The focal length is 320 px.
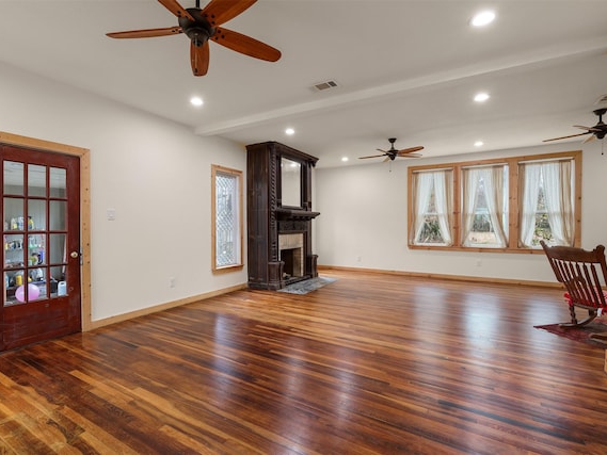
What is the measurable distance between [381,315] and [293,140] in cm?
334

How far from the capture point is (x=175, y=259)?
462cm

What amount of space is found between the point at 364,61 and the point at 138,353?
346 cm

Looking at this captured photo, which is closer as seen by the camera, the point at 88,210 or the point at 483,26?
the point at 483,26

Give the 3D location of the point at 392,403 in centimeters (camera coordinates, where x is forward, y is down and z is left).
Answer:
(210, 116, -58)

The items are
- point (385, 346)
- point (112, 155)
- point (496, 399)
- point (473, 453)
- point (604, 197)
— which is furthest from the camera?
point (604, 197)

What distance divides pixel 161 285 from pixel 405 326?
10.8 feet

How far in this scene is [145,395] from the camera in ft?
7.09

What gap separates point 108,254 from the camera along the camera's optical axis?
375cm

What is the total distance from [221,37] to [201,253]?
357 cm

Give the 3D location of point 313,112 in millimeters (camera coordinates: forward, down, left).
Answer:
(4029, -1466, -118)

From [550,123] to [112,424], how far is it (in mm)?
6282

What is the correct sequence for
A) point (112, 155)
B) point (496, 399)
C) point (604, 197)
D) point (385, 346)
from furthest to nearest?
point (604, 197), point (112, 155), point (385, 346), point (496, 399)

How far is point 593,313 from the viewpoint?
356 centimetres

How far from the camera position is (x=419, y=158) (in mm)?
7241

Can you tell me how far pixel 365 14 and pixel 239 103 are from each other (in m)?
2.09

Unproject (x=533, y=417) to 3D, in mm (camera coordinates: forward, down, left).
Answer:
(1967, 1156, -1400)

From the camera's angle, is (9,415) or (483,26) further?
(483,26)

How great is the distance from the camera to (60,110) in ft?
10.9

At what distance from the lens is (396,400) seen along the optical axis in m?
2.14

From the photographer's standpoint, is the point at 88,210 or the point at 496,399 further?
the point at 88,210

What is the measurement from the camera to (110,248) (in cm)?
378

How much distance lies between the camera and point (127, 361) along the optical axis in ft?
8.87
